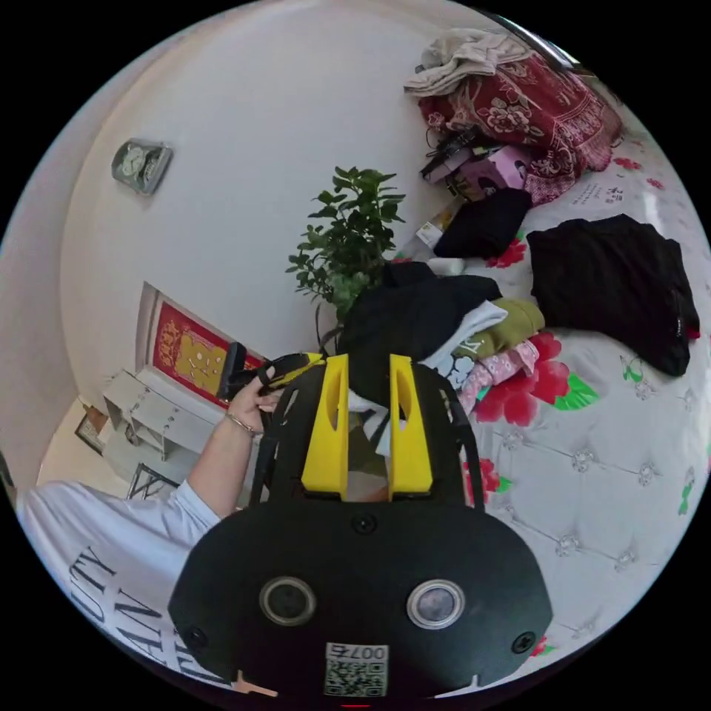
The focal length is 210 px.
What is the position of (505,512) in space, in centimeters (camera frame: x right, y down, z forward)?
(24.6, 24.3, 24.4)

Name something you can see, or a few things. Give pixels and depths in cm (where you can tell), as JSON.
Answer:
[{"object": "bed", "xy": [607, 473]}, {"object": "black short sleeve", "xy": [414, 315]}, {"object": "red patterned blanket", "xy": [525, 111]}, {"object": "leafy potted plant", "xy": [348, 237], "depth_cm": 57.2}]

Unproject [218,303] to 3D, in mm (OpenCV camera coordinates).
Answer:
(-866, -387, 1104)

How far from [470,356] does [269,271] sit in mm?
1111

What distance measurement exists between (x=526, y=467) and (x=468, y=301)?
303mm

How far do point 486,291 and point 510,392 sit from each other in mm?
201

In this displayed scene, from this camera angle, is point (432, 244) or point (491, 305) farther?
point (432, 244)

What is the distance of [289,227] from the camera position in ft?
2.961

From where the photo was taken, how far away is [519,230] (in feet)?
1.536

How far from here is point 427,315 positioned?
12.98 inches

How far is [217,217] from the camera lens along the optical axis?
2.629 feet

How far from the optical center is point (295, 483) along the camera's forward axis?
0.199 feet

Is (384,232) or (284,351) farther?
(284,351)

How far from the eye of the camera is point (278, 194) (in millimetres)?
789

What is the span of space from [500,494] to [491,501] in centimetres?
1.9

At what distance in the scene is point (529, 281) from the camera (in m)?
0.399

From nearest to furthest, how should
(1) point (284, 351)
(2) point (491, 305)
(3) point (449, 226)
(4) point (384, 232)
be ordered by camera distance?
(2) point (491, 305), (4) point (384, 232), (3) point (449, 226), (1) point (284, 351)

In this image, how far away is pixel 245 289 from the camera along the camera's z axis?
1.077 meters
